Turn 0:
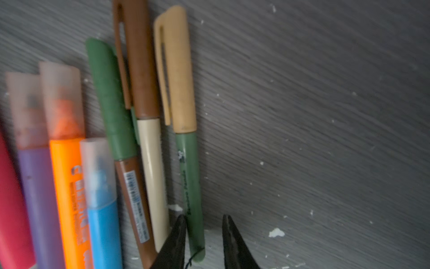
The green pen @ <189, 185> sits 9 centimetres from the camera.
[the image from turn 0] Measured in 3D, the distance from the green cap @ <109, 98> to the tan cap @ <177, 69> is 4 centimetres.
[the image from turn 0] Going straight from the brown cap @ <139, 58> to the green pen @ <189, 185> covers 7 centimetres.
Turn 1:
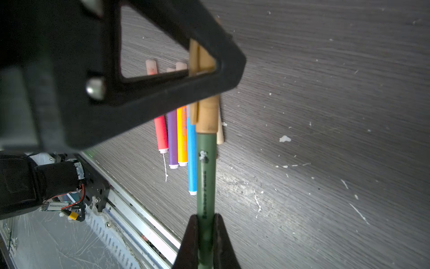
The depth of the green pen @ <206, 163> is 8 centimetres.
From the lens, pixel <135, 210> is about 27 centimetres away.
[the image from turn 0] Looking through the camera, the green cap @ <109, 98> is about 8 centimetres away.
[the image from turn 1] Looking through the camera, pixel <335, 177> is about 15 centimetres away.
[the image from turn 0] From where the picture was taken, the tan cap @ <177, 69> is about 8 centimetres away.
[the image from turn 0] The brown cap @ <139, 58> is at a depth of 7 centimetres.
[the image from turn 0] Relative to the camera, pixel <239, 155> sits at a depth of 10 centimetres.
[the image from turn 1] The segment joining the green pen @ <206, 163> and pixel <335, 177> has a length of 15 centimetres.
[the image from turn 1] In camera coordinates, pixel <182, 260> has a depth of 6 centimetres.
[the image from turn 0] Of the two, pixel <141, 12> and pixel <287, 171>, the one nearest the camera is pixel <141, 12>.
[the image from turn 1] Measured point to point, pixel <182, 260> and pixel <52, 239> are 58 centimetres apart.
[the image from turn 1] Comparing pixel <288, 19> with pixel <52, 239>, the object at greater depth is pixel <52, 239>.
